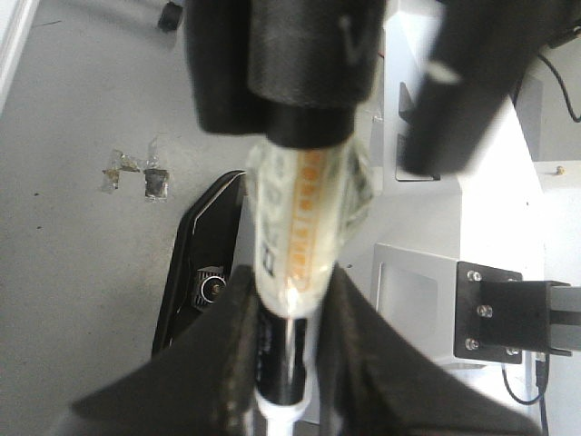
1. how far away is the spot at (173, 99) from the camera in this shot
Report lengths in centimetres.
Somewhere near 106.8 cm.
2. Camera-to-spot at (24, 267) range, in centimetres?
It's 87.9 cm away.
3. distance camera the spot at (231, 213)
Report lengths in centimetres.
Close to 95.6 cm.
